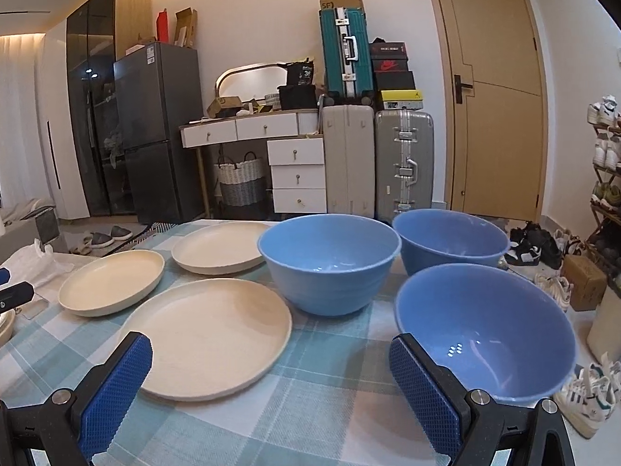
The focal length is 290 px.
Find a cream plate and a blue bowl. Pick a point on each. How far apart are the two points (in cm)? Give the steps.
Cream plate: at (112, 283), depth ≈ 46.5 cm
Blue bowl: at (349, 245), depth ≈ 42.6 cm
Offset in the image plane ≈ 41.2 cm
Depth offset = 46.5 − 42.6 = 3.9 cm
Distance = √(offset in the image plane² + depth offset²) = √(41.2² + 3.9²) = 41.4 cm
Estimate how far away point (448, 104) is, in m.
1.742
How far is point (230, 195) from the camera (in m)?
2.153
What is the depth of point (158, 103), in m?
1.944
